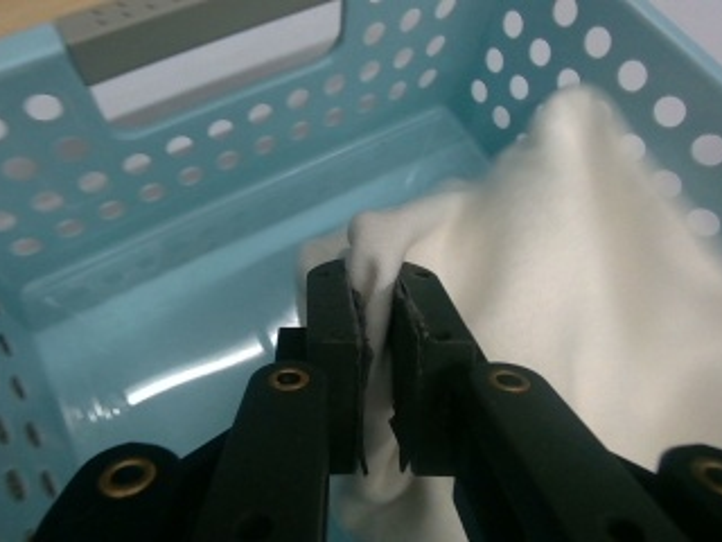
Is it the case that the basket floor at (186, 339) is closer to the camera than the cloth at (612, 306)? Return JSON.
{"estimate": false}
which is deeper the spot at (238, 224) or the spot at (499, 335)
Return JSON.
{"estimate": "spot at (238, 224)"}
Estimate the real-world distance between the basket floor at (186, 339) and the cloth at (612, 306). Give it in centimetres. Return JSON.
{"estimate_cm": 13.8}
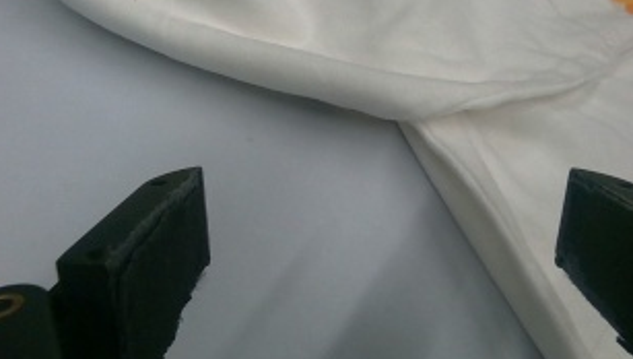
Is it the case that the spot at (337, 46) is closer to the camera than the spot at (553, 355)? Return JSON.
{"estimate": false}
which is deeper the spot at (192, 106) or the spot at (87, 285)
Return JSON.
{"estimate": "spot at (192, 106)"}
Estimate the real-world distance between the shirt at (423, 29) and the spot at (568, 81). Give it in centimetres. Return JSON.
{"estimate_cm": 7.1}
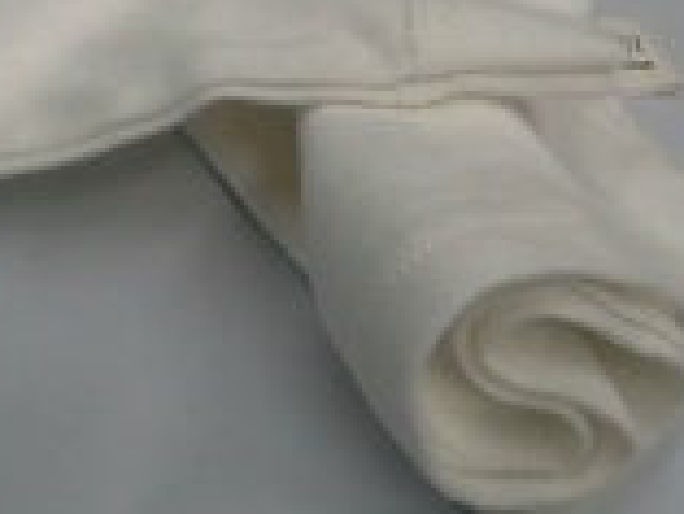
which is deeper the spot at (281, 285) or the spot at (324, 211)
Return JSON.
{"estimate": "spot at (281, 285)"}
Estimate the real-world distance between the white garment at (533, 341) and the spot at (281, 285). Give it in centimetres. Return JSON.
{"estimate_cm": 4.7}
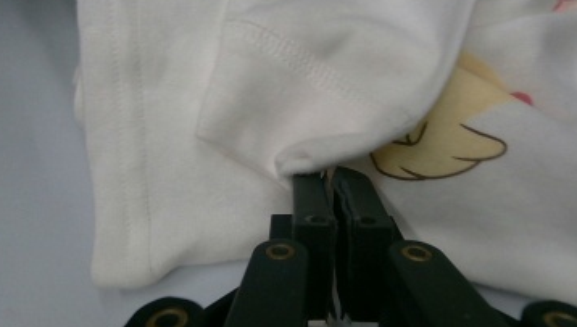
which is deeper the spot at (365, 182) or the spot at (195, 58)
Return JSON.
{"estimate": "spot at (195, 58)"}
Estimate the real-world distance between the spot at (295, 324) and the garment at (339, 65). Give it in centimetres. Return JSON.
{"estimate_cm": 6.9}
